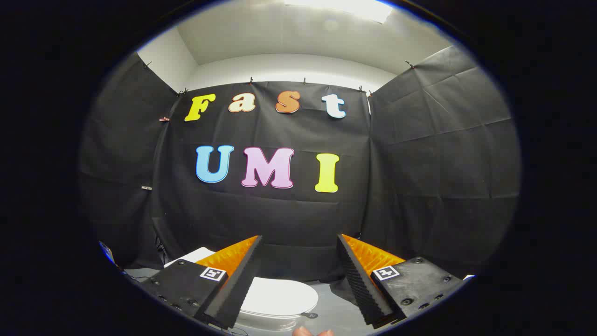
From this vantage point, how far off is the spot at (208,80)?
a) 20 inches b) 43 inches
b
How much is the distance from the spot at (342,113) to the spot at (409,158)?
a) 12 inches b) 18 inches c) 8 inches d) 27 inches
d
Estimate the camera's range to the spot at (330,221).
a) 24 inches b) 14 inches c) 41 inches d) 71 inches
c
